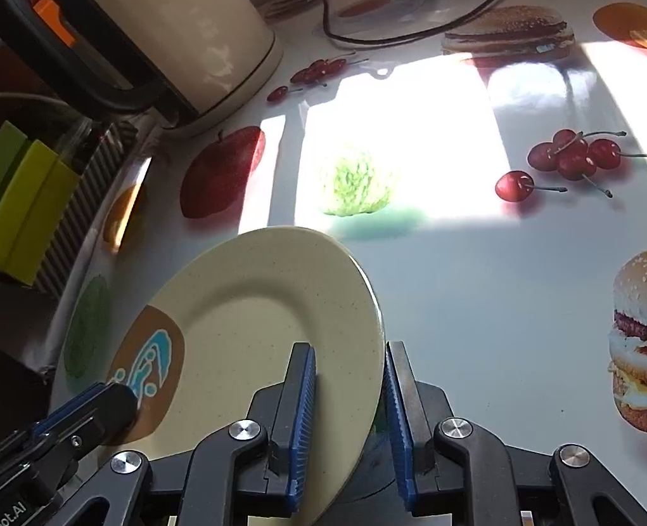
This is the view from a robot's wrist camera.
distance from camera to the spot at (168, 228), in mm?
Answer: approximately 281 millimeters
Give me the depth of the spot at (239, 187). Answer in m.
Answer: approximately 0.258 meters
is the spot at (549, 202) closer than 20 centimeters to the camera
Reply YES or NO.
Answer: YES
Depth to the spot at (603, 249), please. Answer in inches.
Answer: approximately 5.2 inches
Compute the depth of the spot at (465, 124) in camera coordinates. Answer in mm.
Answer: approximately 193 millimeters
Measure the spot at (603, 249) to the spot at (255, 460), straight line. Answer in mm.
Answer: approximately 151 millimeters
